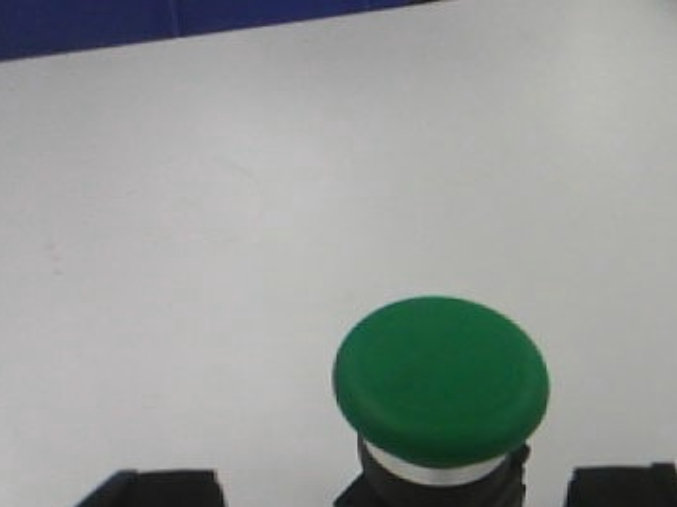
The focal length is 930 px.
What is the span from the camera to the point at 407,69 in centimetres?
40.3

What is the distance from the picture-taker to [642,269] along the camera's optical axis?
297 mm

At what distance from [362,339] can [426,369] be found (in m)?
0.014

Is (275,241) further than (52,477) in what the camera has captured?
Yes

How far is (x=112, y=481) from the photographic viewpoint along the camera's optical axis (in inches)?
4.24

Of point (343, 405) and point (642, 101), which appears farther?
point (642, 101)

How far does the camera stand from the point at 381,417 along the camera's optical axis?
6.23 inches

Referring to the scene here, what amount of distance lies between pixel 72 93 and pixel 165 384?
0.569 ft

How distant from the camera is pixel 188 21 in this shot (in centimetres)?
49.2

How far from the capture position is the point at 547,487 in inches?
9.18

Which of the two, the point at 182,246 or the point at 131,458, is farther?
the point at 182,246

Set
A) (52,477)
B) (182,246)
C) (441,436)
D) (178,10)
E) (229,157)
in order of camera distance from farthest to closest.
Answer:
(178,10)
(229,157)
(182,246)
(52,477)
(441,436)

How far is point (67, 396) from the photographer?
0.263 meters

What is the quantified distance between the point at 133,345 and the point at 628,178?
0.600 feet

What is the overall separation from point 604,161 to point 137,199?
17.0 centimetres

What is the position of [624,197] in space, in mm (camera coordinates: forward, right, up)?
(327, 101, 20)

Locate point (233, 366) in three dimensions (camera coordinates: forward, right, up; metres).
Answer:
(0.269, -0.030, -0.032)

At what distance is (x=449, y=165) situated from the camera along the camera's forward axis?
0.345 m

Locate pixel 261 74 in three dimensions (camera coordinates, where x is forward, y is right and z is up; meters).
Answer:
(0.401, -0.032, 0.075)

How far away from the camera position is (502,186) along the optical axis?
334 mm

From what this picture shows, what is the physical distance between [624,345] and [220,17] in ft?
1.004

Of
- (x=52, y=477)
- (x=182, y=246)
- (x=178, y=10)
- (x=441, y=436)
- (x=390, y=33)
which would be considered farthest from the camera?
(x=178, y=10)

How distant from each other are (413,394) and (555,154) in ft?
0.688
